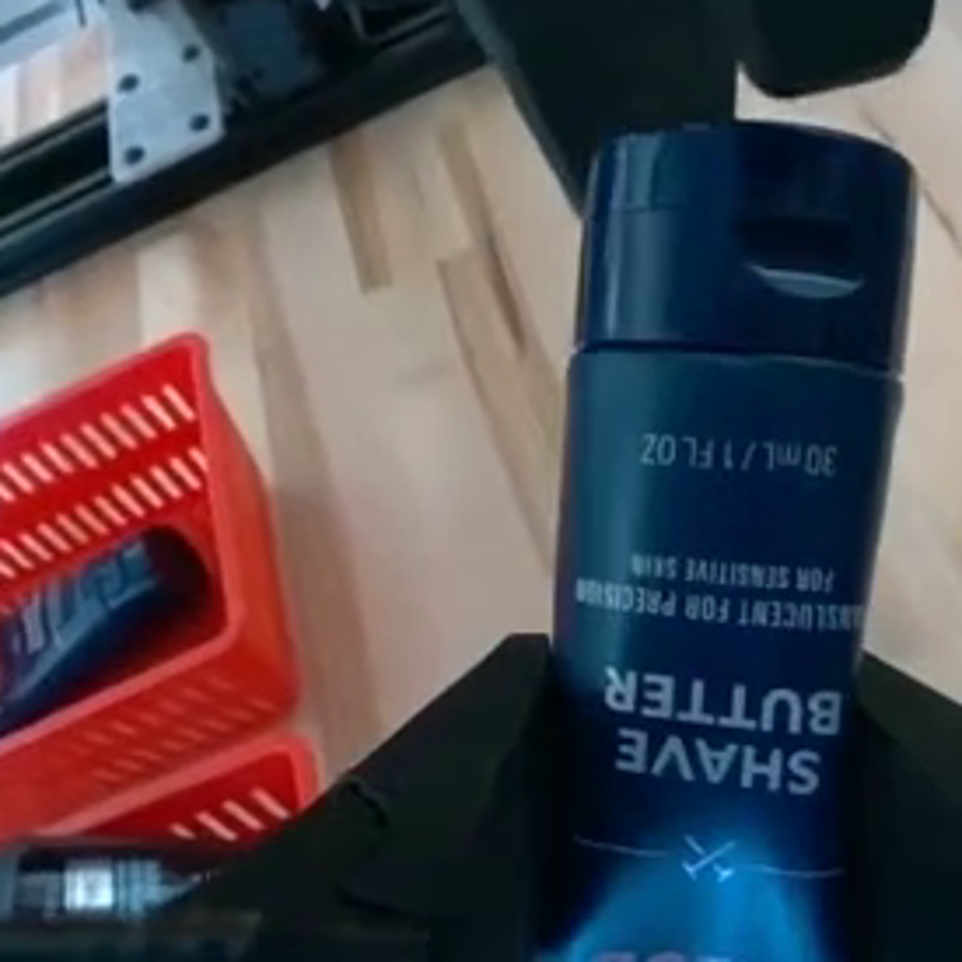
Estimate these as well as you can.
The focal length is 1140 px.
length estimate for the cap: 3 centimetres
